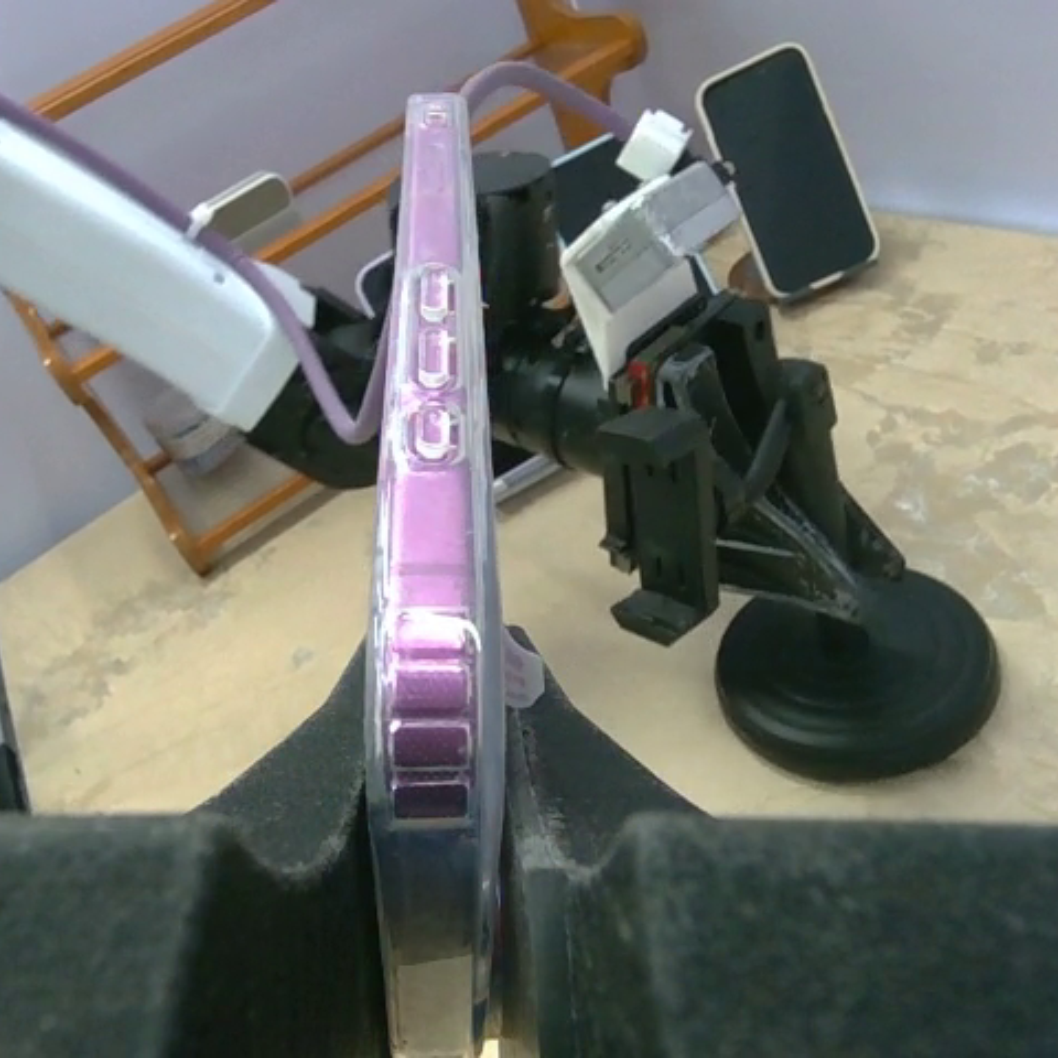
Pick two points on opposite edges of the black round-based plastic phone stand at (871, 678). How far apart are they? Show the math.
True size: about 10.8 cm
Endpoints: (722, 704), (997, 657)
Apparent size = sqrt((997 - 722)^2 + (704 - 657)^2) = 279 px
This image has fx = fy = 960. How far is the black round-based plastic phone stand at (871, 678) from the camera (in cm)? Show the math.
Depth = focal length * true size / apparent size = 960 * 10.8 / 279 = 37.2 cm
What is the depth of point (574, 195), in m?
0.57
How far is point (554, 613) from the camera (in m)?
0.51
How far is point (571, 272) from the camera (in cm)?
32.9
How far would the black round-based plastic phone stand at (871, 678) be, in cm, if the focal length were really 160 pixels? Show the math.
Depth = focal length * true size / apparent size = 160 * 10.8 / 279 = 6.2 cm
